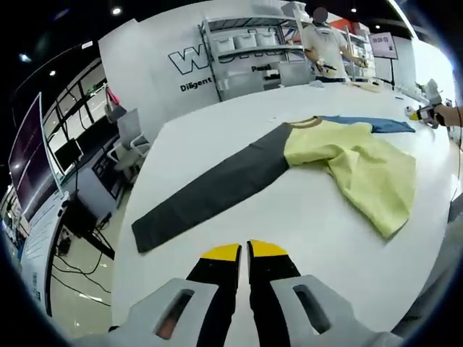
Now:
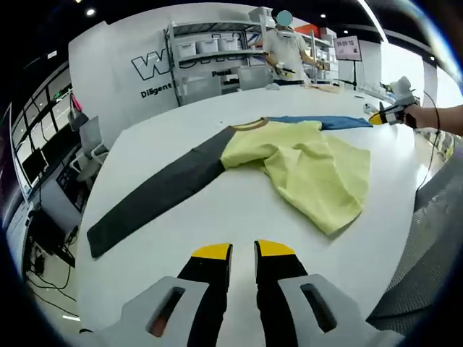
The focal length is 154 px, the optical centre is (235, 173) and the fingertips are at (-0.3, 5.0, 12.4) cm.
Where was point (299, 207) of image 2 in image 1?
[362, 210]
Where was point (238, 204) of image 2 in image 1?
[306, 204]
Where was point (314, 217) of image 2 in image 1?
[375, 221]
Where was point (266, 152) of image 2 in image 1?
[331, 153]
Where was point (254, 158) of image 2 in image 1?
[319, 158]
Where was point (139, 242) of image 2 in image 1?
[196, 238]
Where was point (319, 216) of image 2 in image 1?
[379, 219]
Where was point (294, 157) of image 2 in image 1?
[354, 159]
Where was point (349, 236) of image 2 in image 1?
[399, 239]
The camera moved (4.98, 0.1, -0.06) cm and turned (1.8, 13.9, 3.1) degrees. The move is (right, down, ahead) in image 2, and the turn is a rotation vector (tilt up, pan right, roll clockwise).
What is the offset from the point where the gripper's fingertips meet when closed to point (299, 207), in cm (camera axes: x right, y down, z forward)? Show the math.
Match in image 1: (362, 210)
Lens distortion: too large to triangulate
Depth: about 18.7 cm
Right of the camera: about 8.4 cm
Down from the camera: about 4.6 cm
From the fingertips = (right, down, depth) - fingertips = (8.4, 4.6, 18.7) - (-0.3, 5.0, 12.4) = (8.7, -0.4, 6.3) cm
Would the fingertips close on that exact spot? no
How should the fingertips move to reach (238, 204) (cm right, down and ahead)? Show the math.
Match in image 1: (306, 204)
Lens distortion: too large to triangulate
Depth: about 21.9 cm
Right of the camera: about 0.5 cm
Down from the camera: about 4.6 cm
From the fingertips = (right, down, depth) - fingertips = (0.5, 4.6, 21.9) - (-0.3, 5.0, 12.4) = (0.8, -0.4, 9.5) cm
Would the fingertips close on that exact spot? no
